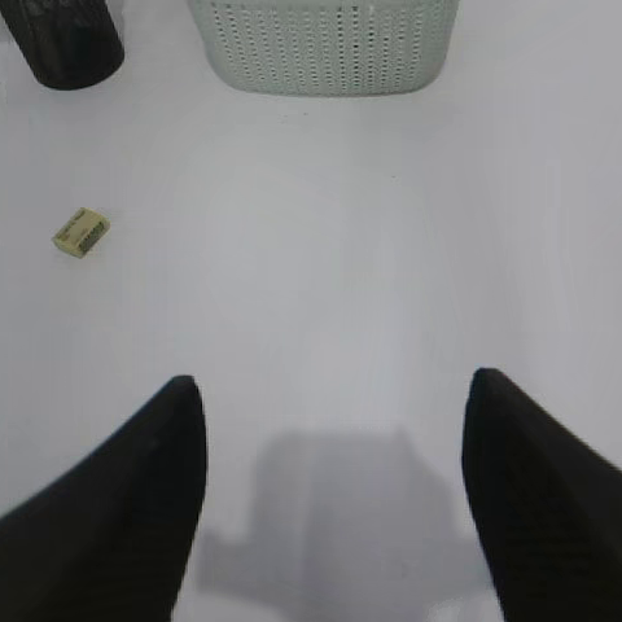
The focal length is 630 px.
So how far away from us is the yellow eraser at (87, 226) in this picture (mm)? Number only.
422
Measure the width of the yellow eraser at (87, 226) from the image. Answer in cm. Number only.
2.2
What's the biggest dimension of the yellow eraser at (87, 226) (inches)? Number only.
1.3
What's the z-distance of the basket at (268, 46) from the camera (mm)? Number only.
461
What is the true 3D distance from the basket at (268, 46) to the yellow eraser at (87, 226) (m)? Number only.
0.181
